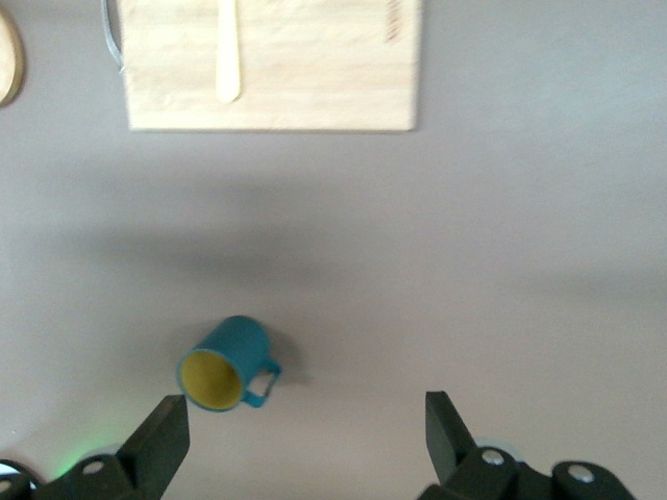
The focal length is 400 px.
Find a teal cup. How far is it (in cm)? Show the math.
Pixel: (216, 372)
Endpoints: (196, 403), (268, 340)
Apparent size = √((268 − 196)² + (403 − 340)²) = 96 px
Physical size ≈ 11.1 cm
Distance from the camera = focal length × physical size ÷ apparent size = 400 × 11.1 ÷ 96 = 46.2 cm
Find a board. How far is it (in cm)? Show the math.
Pixel: (327, 65)
Endpoints: (125, 65), (418, 65)
Apparent size = 418 − 125 = 293 px
Physical size ≈ 32.6 cm
Distance from the camera = focal length × physical size ÷ apparent size = 400 × 32.6 ÷ 293 = 44.5 cm
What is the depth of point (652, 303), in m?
0.435
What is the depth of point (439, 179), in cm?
44.2
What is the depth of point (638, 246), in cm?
42.2
